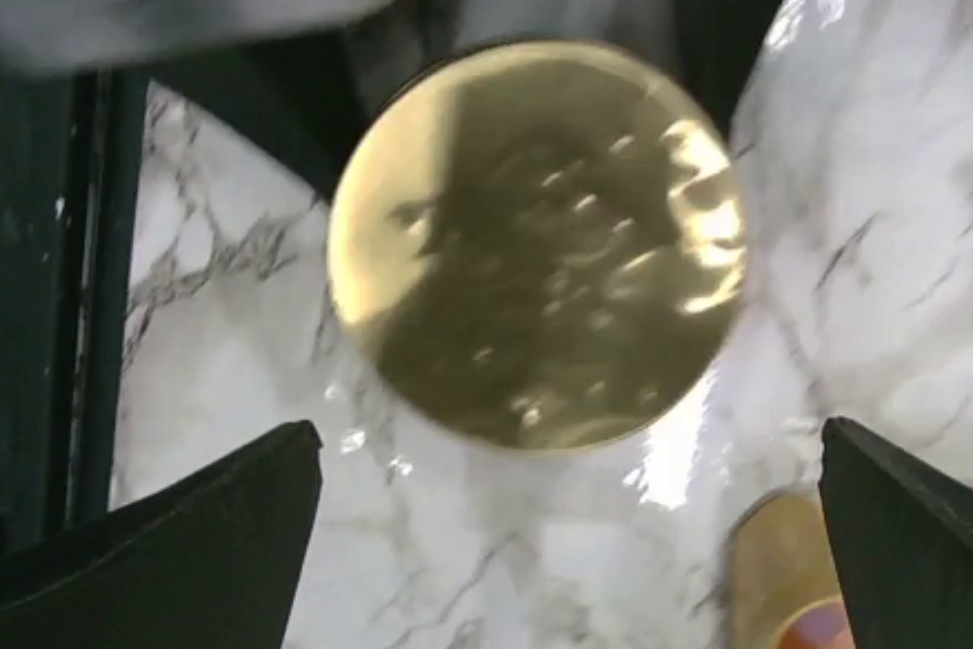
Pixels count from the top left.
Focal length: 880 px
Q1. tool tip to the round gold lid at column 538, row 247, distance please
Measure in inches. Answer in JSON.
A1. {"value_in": 1.6}

